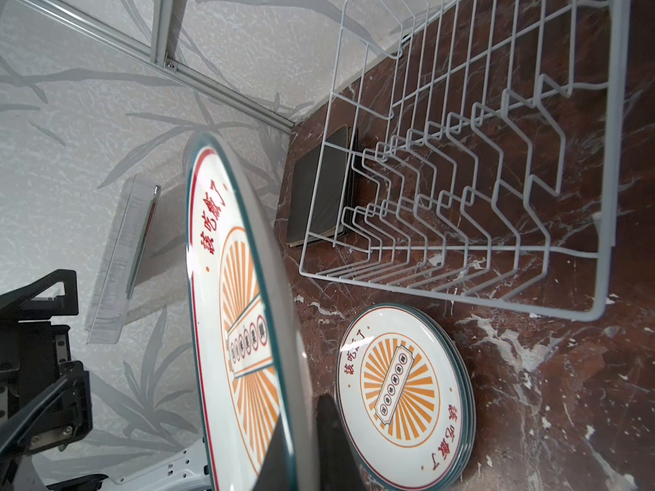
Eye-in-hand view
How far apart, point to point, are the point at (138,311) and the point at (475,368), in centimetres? 75.2 centimetres
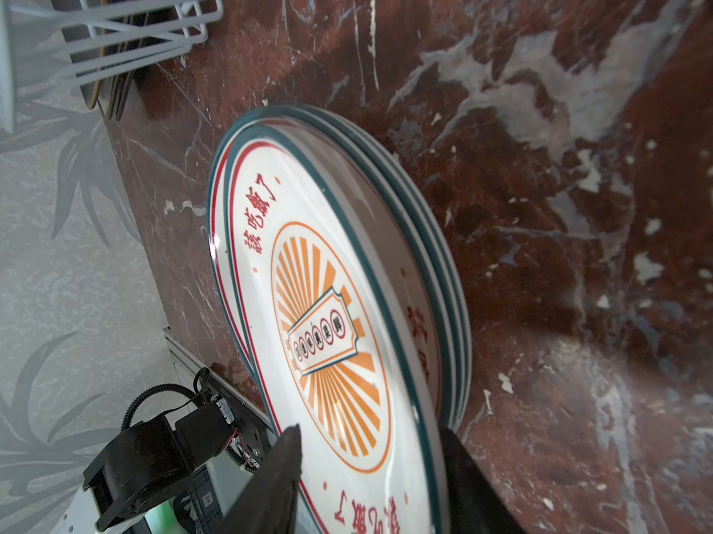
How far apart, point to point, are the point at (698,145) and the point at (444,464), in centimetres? 10.2 centimetres
